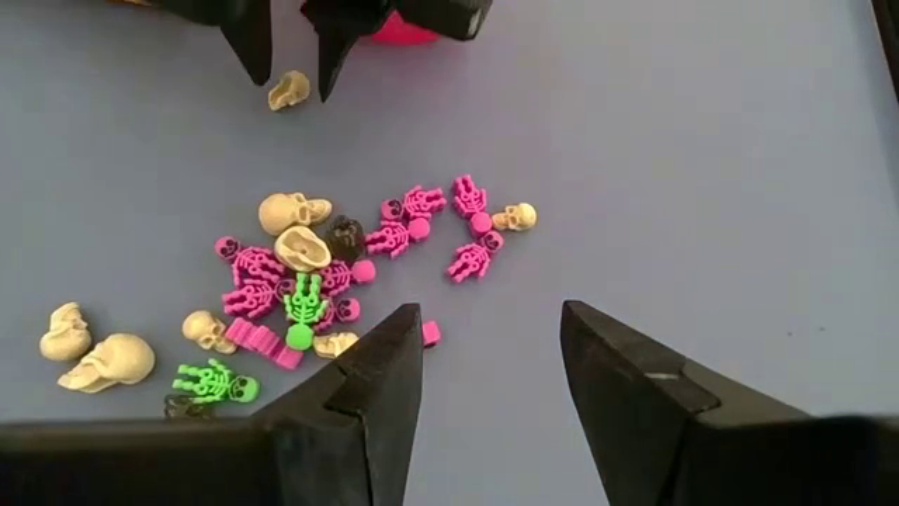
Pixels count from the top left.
**Question:** Tell me if the tool tip is pointed at the Halloween decoration located at [323, 287] with no more than 5.1cm of miss. Yes or no?
**Answer:** no

**Question:** find the forward offset of the Halloween decoration located at [323, 287] from the fingertips along the gripper's pointing direction
**Answer:** 10.2cm

